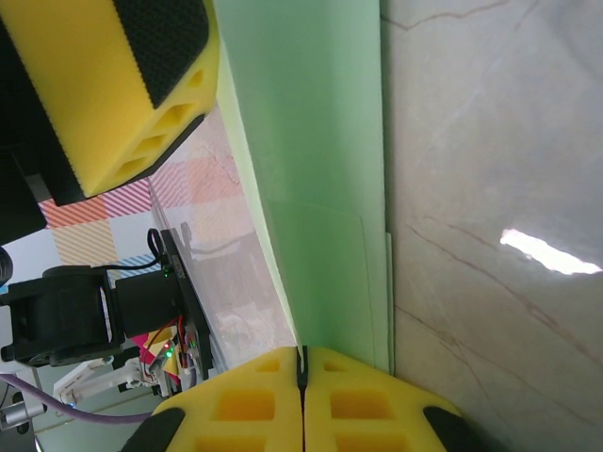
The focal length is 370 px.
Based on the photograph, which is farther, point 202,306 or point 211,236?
point 202,306

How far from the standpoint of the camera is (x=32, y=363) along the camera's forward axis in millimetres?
311

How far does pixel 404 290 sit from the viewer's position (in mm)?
70

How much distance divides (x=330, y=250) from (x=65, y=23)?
0.07 m

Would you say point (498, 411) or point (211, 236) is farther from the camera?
point (211, 236)

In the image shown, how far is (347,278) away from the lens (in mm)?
82

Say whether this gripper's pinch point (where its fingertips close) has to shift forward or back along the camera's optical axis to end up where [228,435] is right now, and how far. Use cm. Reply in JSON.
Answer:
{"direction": "back", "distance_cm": 3.6}

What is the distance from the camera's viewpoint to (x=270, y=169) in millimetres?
85

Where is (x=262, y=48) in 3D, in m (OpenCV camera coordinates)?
(-0.007, -0.036, 0.074)

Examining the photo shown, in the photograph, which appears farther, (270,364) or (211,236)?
(211,236)

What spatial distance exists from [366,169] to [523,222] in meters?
0.03

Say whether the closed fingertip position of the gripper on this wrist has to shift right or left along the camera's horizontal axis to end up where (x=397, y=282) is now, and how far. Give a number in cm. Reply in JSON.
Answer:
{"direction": "right", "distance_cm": 1.8}

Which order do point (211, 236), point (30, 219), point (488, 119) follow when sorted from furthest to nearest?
point (211, 236) > point (30, 219) > point (488, 119)

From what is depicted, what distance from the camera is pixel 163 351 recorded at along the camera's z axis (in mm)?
418

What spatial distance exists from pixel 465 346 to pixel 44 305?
0.36 meters

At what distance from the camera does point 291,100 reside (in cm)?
7.6

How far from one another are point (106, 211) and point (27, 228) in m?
0.58

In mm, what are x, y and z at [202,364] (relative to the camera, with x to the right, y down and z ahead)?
(-86, 125, 334)

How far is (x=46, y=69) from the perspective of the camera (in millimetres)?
85

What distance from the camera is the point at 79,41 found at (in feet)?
0.26

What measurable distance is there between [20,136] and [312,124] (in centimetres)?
8.2

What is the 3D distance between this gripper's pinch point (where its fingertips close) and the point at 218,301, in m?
0.17

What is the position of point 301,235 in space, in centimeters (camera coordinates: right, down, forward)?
(0.1, 0.2, 8.7)

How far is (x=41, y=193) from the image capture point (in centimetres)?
11.3

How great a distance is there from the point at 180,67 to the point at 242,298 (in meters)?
0.13

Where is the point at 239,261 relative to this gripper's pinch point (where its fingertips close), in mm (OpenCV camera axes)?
(-28, -19, 82)

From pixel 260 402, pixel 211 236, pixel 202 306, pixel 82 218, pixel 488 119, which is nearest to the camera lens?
pixel 488 119
